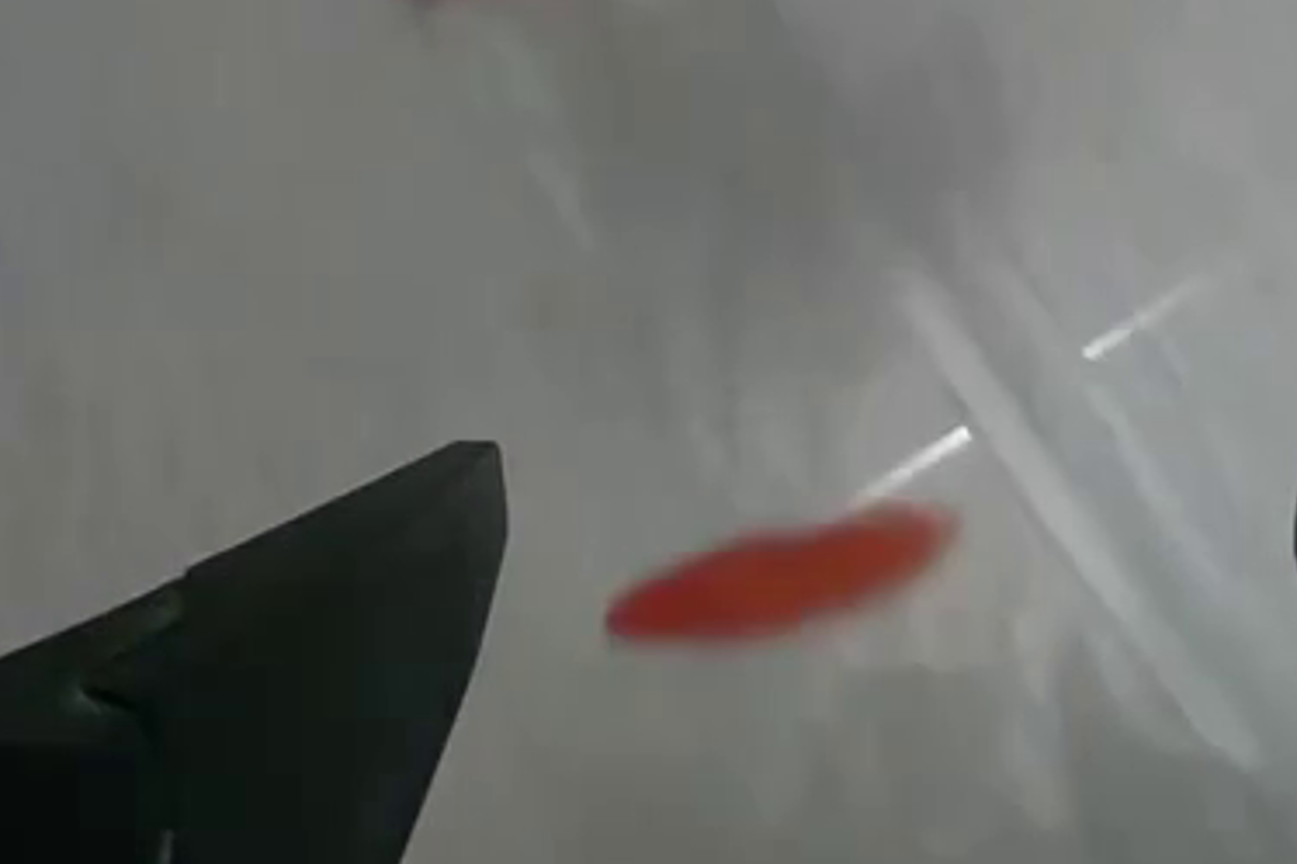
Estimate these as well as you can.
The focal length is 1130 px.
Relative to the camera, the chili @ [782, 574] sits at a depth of 19 cm.
